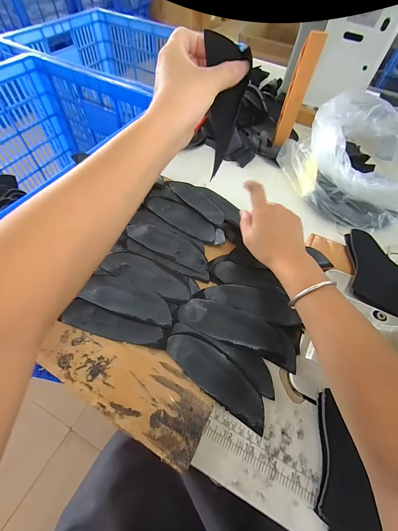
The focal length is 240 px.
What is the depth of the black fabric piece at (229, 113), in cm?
27.4
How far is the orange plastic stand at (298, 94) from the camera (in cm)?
44.6
